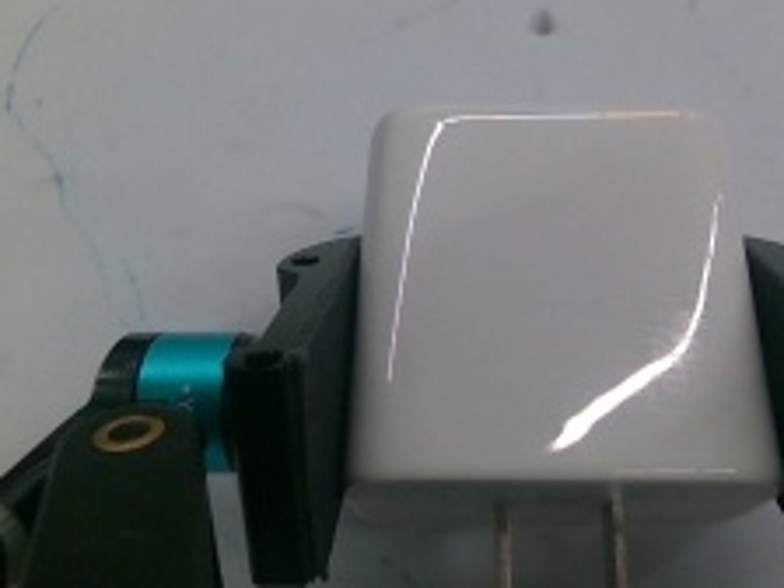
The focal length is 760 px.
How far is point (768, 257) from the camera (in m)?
0.086
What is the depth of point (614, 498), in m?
0.077
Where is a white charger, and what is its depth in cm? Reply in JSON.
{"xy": [558, 393], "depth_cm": 7.6}
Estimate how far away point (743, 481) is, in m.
0.075
